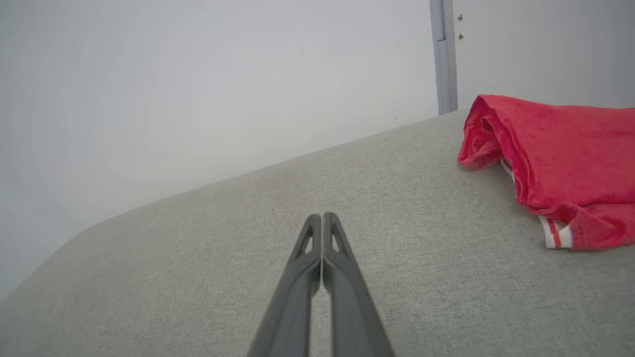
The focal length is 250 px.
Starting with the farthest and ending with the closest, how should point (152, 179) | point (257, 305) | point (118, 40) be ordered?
point (152, 179) → point (118, 40) → point (257, 305)

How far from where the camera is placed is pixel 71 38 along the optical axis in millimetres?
489

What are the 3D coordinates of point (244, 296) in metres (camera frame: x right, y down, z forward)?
(-0.069, 0.111, 0.232)

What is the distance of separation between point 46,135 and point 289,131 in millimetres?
633

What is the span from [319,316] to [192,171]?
62.0 centimetres

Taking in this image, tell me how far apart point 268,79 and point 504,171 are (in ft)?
1.62

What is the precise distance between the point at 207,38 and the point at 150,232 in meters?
0.41

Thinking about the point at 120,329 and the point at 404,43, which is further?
the point at 404,43

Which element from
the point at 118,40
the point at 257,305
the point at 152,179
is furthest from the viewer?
the point at 152,179

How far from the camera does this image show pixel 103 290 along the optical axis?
1.031 ft

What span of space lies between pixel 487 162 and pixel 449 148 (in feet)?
0.22

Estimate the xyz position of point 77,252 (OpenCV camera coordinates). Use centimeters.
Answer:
(-47.7, 14.4, 46.8)

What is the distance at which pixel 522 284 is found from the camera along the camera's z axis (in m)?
0.16

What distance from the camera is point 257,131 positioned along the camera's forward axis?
2.068ft

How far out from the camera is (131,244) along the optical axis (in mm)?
390

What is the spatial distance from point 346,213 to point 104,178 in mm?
750

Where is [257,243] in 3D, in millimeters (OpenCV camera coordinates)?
(-69, 73, 281)

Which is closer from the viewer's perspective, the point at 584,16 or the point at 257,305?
the point at 257,305

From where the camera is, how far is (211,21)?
1.640ft

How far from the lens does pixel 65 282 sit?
0.38 m

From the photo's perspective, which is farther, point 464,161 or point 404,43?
point 404,43

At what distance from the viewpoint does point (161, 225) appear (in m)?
0.41

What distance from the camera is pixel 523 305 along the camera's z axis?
0.15m
